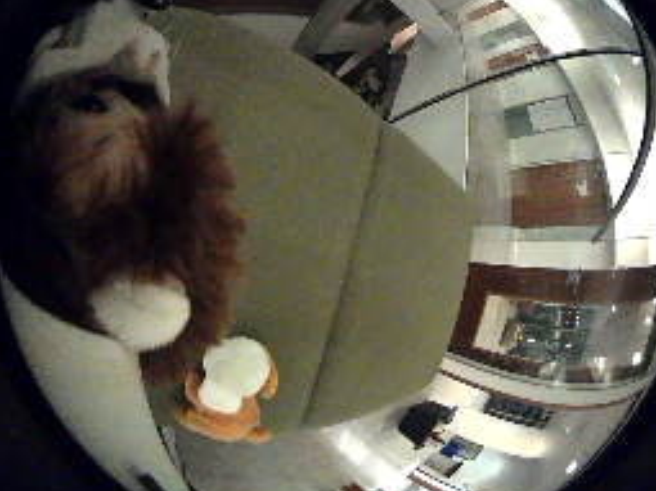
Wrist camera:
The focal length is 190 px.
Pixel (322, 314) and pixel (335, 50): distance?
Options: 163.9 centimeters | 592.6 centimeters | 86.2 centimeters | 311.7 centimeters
592.6 centimeters
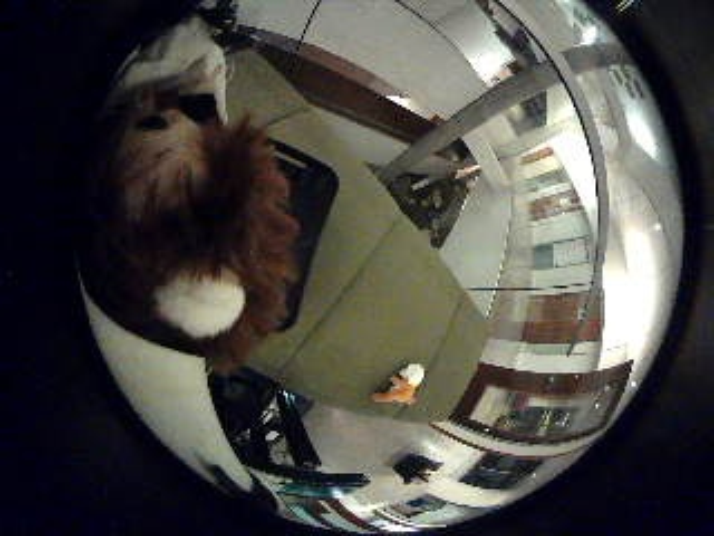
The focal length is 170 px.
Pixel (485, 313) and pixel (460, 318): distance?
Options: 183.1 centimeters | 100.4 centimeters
183.1 centimeters
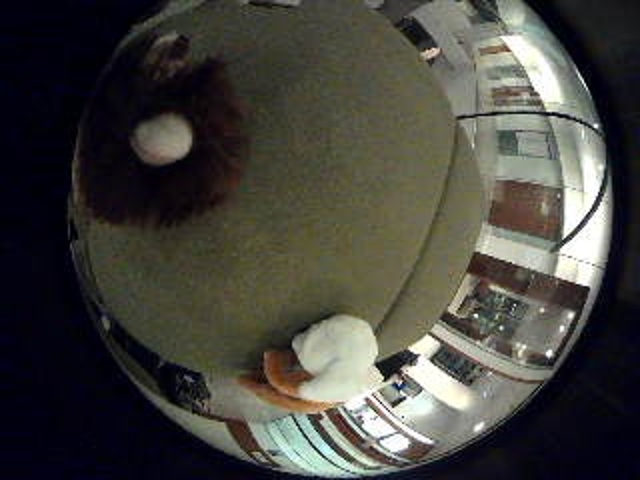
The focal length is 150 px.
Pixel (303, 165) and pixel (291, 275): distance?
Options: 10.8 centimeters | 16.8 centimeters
10.8 centimeters
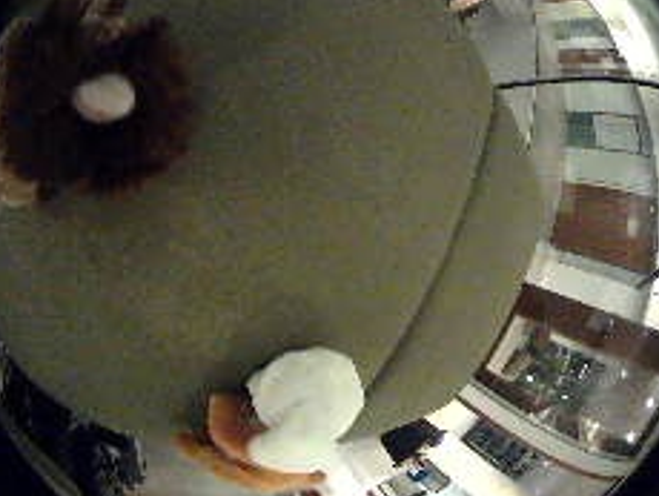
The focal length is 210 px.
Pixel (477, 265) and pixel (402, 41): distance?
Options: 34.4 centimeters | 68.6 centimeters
34.4 centimeters
